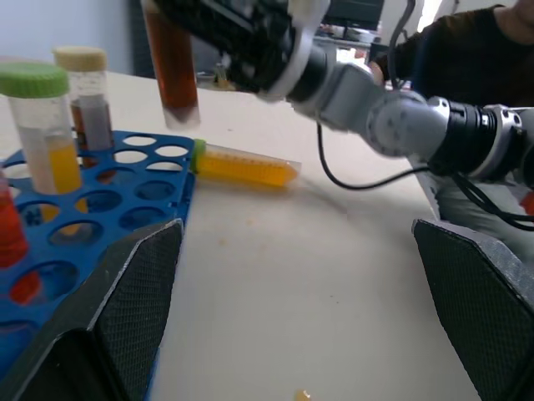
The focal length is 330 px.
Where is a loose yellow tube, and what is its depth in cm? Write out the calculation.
Pixel: (244, 164)
Opposite edges: (241, 185), (248, 152)
Size in the image = √((248 − 241)² + (185 − 152)²) = 34 px
True size ≈ 3.6 cm
Depth = focal length × true size ÷ size in the image = 330 × 3.6 ÷ 34 = 34.9 cm
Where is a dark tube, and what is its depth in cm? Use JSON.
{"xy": [88, 101], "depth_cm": 25.2}
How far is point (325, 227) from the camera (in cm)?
29.5
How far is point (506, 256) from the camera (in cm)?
6.9
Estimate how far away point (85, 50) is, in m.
0.24
